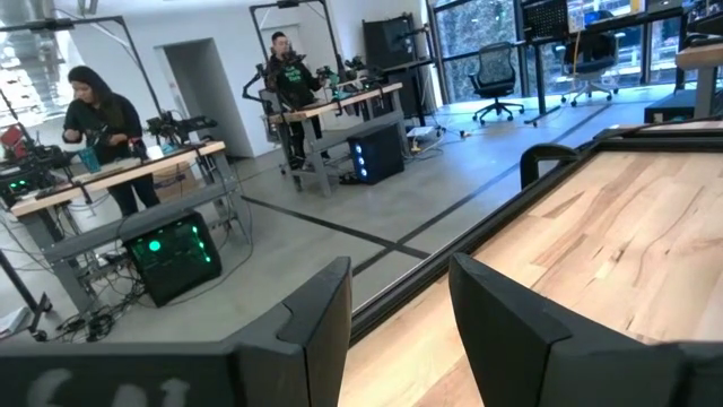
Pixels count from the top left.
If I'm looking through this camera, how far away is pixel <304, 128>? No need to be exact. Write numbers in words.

Three hundred forty-four centimetres.

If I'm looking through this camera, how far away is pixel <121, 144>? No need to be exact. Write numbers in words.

Two hundred seventy-five centimetres.

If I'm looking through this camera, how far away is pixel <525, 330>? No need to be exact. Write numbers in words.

Six centimetres.

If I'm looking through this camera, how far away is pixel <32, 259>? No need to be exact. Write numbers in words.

Two hundred fifty-one centimetres.

